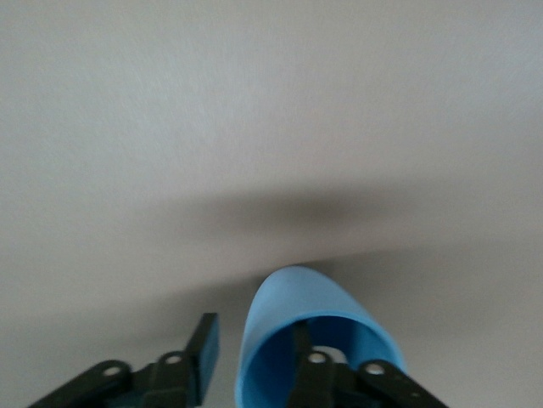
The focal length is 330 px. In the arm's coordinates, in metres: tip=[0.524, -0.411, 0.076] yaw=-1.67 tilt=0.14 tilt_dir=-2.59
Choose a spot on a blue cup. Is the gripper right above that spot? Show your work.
Blue cup: at (297, 293)
Spot straight below the gripper: (253, 332)
Offset right in the image ≈ 0.022 m
Offset up in the image ≈ 0.017 m
Image right, in the arm's axes = (cos(yaw), sin(yaw)) = (cos(-1.67), sin(-1.67)) = (-0.099, -0.995)
Image up, in the arm's axes = (-sin(yaw), cos(yaw)) = (0.995, -0.099)
Move = offset right · image right + offset up · image up = 0.022 · (-0.099, -0.995) + 0.017 · (0.995, -0.099) = (0.015, -0.024) m
Goal = tip + move = (0.524, -0.411) + (0.015, -0.024) = (0.539, -0.435) m
Distance to move = √(0.015² + (-0.024)²) = 0.028 m
Lined up (within 0.02 m)? 0.028 ≥ 0.02, so no
